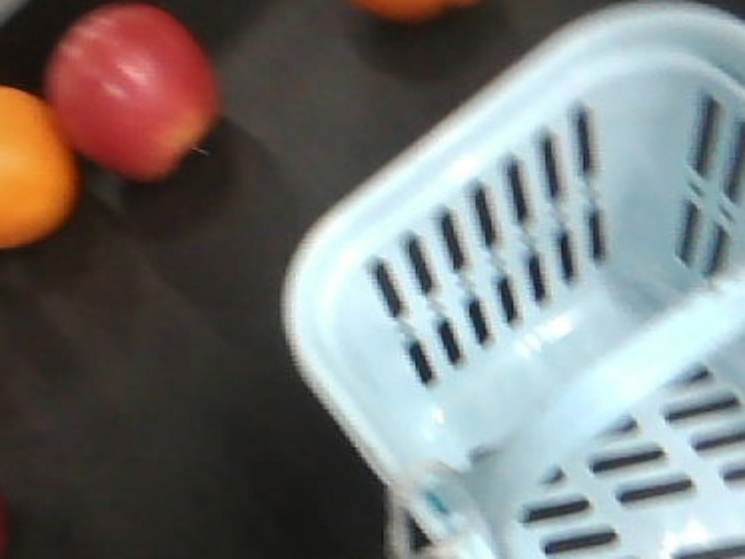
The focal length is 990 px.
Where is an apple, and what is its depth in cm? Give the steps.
Position in the image: (130, 82)
Edges: (67, 30), (193, 146)
Size in the image = √((193 - 67)² + (146 - 30)²) = 171 px
Actual size ≈ 9.0 cm
Depth = focal length · actual size / size in the image = 990 · 9.0 / 171 = 52.1 cm
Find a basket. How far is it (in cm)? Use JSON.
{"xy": [594, 326], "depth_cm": 46.1}
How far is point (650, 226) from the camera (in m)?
0.432
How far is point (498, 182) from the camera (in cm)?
38.4
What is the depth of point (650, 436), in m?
0.440
